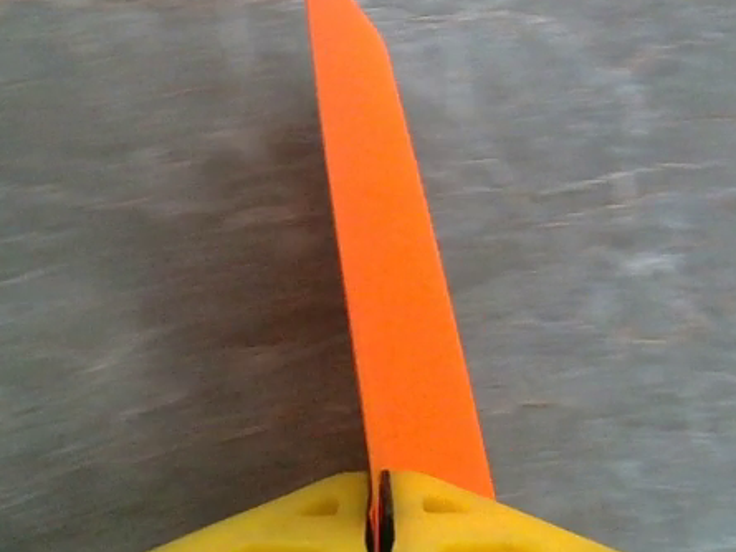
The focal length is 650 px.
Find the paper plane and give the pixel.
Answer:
(386,232)

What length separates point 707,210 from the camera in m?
0.24

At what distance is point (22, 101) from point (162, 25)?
0.04 meters

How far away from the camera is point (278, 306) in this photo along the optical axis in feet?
0.50

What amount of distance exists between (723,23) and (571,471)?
0.737 feet

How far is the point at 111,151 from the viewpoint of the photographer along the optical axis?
144 mm

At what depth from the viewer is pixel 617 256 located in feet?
0.68

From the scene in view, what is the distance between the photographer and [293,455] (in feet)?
0.47

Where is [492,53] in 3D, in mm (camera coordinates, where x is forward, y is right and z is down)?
(208, 41, -73)

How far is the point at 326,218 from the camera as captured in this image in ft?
0.54

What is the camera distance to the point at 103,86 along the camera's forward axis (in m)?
0.15

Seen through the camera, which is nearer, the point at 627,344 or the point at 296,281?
the point at 296,281

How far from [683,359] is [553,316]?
5.5 centimetres

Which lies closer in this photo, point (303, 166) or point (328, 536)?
point (328, 536)

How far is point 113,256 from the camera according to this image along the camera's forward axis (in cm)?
13.8

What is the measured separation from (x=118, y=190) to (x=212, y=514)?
7.2 cm

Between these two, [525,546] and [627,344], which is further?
[627,344]

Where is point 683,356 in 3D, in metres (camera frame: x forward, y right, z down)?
(0.209, 0.104, 0.026)
